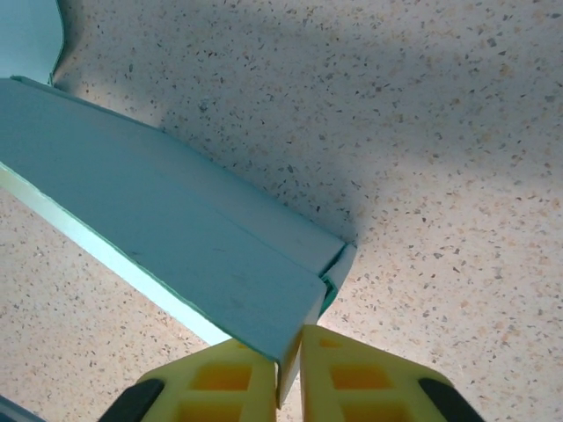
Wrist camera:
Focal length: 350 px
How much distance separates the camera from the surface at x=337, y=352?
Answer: 7.4 centimeters.
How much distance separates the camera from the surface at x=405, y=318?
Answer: 19.7 centimeters.
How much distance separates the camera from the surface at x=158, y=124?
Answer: 23.4 centimeters.
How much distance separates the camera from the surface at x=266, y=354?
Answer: 7.3 centimeters.
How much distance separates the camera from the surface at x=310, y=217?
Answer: 20.9 centimeters.
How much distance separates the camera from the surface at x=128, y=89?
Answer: 24.0 centimeters.
